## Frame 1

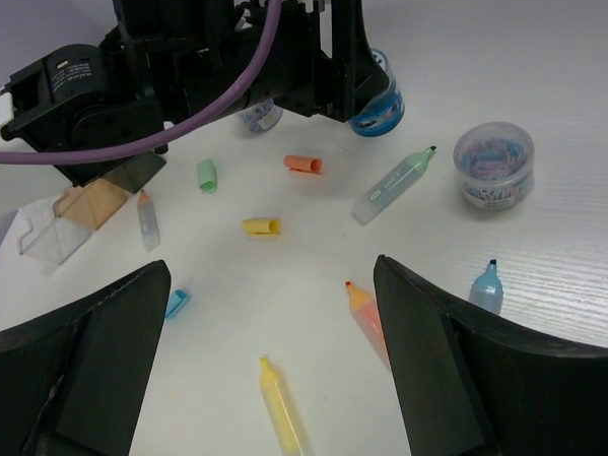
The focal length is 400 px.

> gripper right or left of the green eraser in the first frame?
Right.
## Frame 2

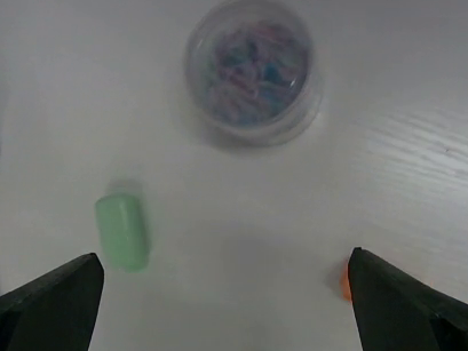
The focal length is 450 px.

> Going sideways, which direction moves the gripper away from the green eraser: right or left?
Right.
